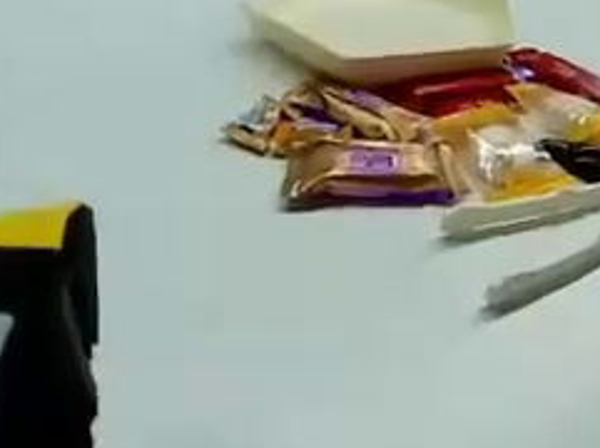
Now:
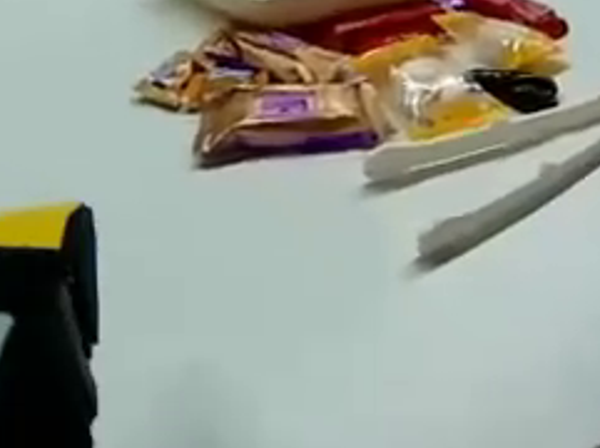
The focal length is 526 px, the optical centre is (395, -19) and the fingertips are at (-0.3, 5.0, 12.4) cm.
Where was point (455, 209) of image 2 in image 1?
[520, 266]
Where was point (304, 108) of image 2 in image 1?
[390, 164]
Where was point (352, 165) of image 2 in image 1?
[429, 220]
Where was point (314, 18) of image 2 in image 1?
[396, 79]
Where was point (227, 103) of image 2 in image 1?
[314, 152]
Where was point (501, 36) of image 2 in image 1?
[569, 109]
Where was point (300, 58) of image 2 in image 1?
[383, 116]
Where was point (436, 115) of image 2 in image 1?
[508, 180]
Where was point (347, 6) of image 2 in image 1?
[427, 70]
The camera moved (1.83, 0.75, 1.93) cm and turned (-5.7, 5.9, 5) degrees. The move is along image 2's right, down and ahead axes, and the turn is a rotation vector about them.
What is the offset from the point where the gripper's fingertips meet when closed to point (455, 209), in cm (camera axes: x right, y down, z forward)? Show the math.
Same point in image 1: (520, 266)
Lens distortion: too large to triangulate
Estimated depth ~ 19.5 cm
Right of the camera ~ 2.4 cm
Down from the camera ~ 9.1 cm
From the fingertips = (right, down, depth) - fingertips = (2.4, 9.1, 19.5) - (-0.3, 5.0, 12.4) = (2.7, 4.1, 7.1) cm
Between the fingers? no
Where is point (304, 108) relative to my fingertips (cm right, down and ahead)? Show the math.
Same point in image 1: (390, 164)
Lens distortion: small
With the camera's turn undone = (390, 164) rotated by (5.7, -5.9, -5) degrees = (350, 110)
Shift in x = 350 - 304 = 46 px
Pixels from centre = 350 - 395 = -45 px
Depth = (focal length * move right - pixels from centre * move ahead) / shift = (526 * 1.83 - (-45) * 1.93) / 46 = (962.58 - (-86.85)) / 46 = 1049.43 / 46 = 22.8 cm
Right of the camera ~ -4.1 cm
Down from the camera ~ 5.7 cm
From the fingertips = (right, down, depth) - fingertips = (-4.1, 5.7, 22.8) - (-0.3, 5.0, 12.4) = (-3.8, 0.7, 10.4) cm
Between the fingers? no
